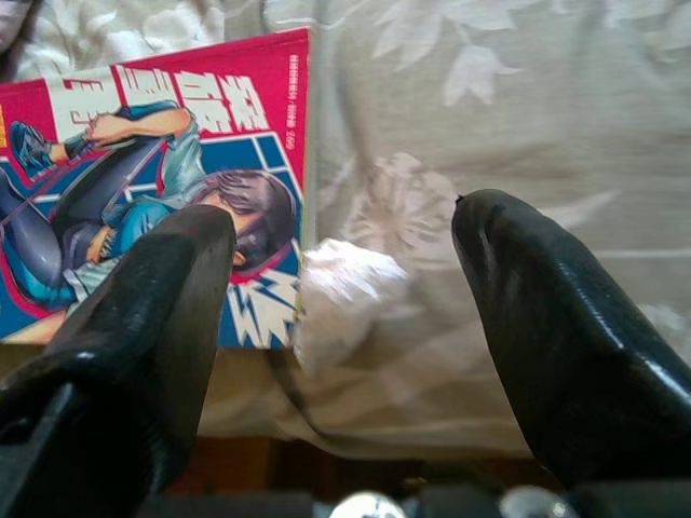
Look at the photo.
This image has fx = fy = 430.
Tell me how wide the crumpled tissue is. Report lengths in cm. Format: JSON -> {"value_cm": 5.2}
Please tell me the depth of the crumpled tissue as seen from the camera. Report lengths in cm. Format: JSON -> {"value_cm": 18.1}
